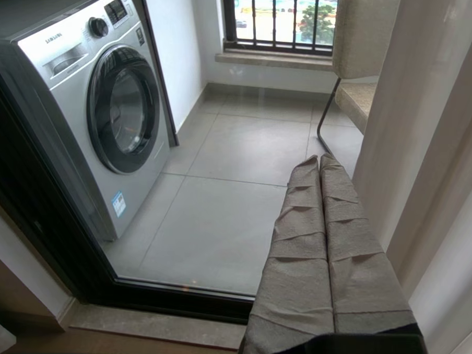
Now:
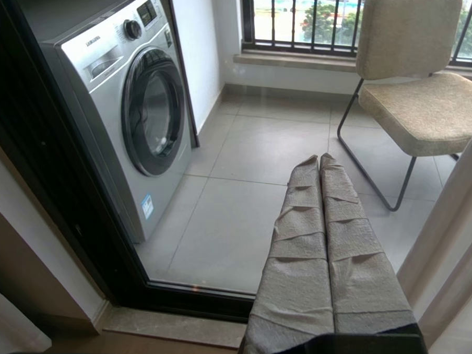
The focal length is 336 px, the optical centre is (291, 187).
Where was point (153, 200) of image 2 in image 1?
[125, 198]
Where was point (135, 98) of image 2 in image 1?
[102, 96]
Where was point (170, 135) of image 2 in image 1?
[144, 133]
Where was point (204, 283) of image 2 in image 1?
[175, 281]
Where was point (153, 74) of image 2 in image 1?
[123, 73]
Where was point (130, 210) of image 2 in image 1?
[100, 207]
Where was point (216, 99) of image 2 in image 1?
[198, 98]
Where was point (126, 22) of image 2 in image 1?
[91, 19]
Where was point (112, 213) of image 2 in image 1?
[73, 210]
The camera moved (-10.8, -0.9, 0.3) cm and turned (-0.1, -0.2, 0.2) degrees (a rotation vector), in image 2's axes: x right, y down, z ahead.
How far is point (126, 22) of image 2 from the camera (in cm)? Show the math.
In image 1: (91, 19)
Lens distortion: too large to triangulate
Estimated depth ≈ 101.9 cm
